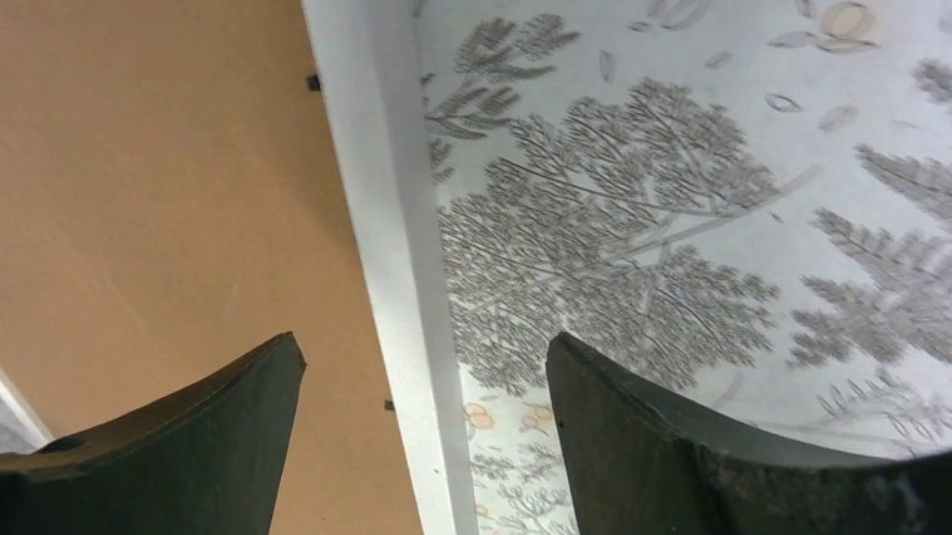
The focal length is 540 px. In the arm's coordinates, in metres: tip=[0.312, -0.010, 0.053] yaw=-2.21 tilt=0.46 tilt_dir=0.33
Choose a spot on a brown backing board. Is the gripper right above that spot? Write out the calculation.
Brown backing board: at (119, 217)
Going straight down, the gripper lands at: (477, 251)
Gap right in the picture ≈ -0.146 m
Gap up in the picture ≈ -0.005 m, ignoring height (the point only appears above the landing spot because of the viewpoint)
Picture right, in the arm's axes = (cos(yaw), sin(yaw)) = (cos(-2.21), sin(-2.21)) = (-0.597, -0.803)
Picture up, in the arm's axes = (-sin(yaw), cos(yaw)) = (0.803, -0.597)
Move = gap right × picture right + gap up × picture up = -0.146 × (-0.597, -0.803) + (-0.005) × (0.803, -0.597) = (0.083, 0.120) m
Goal = tip + move = (0.312, -0.010) + (0.083, 0.120) = (0.395, 0.110) m
Distance to move = √(0.083² + 0.120²) = 0.146 m
Lined up (within 0.02 m)? 0.146 ≥ 0.02, so no
